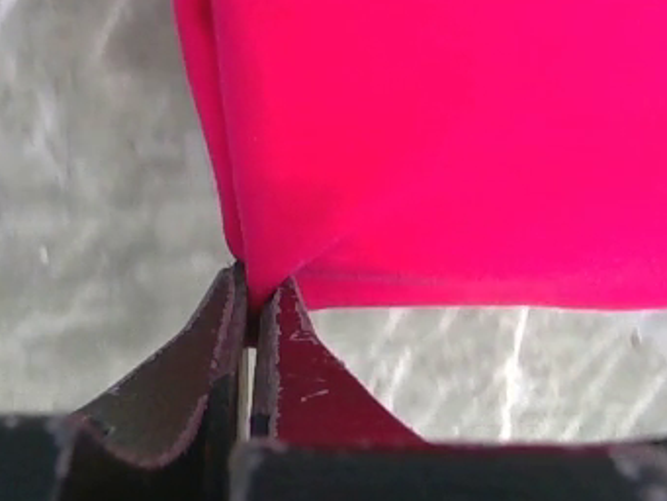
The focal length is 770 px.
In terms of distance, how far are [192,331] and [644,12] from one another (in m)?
0.245

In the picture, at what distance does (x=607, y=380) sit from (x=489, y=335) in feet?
0.346

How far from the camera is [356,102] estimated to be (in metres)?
0.243

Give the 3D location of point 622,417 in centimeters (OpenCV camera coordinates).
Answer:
(17.0, 9.8, 46.6)

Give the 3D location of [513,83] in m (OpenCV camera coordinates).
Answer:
(0.063, -0.059, 0.268)

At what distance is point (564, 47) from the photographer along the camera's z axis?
274mm

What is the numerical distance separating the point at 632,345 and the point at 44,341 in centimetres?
32.0

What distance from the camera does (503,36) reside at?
0.261 metres

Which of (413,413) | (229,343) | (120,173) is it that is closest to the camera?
(229,343)

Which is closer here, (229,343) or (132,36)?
(229,343)

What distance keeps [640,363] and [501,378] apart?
0.105 metres

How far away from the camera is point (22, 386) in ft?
0.888

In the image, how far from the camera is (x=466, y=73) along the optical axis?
0.258 metres

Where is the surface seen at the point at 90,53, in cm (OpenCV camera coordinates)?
(-7.6, -6.1, 23.2)

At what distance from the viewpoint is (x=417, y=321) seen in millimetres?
351

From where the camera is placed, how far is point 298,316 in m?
0.118

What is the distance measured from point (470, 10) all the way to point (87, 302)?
16.6cm

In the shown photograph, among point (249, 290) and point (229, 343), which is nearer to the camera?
point (229, 343)

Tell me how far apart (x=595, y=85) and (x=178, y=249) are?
164mm

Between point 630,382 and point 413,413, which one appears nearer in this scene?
point 413,413

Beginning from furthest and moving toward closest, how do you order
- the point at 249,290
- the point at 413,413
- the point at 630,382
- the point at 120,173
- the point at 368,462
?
the point at 630,382
the point at 413,413
the point at 120,173
the point at 249,290
the point at 368,462

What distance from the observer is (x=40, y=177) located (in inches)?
9.50

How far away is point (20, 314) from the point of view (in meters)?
0.258
